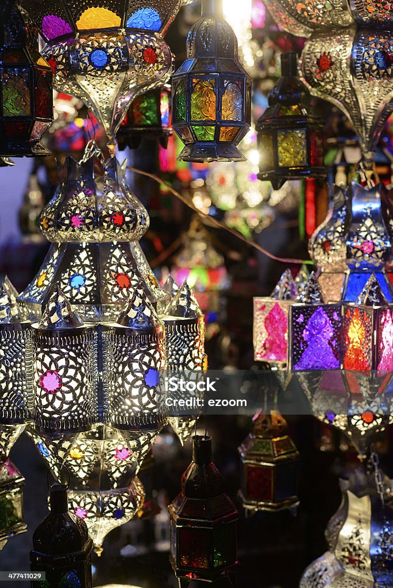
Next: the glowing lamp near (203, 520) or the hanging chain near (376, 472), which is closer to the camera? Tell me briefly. The glowing lamp, I think.
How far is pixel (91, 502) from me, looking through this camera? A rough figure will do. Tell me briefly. Approximately 2.2 m.
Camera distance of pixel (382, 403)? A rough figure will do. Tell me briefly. Estimated at 2.3 m.
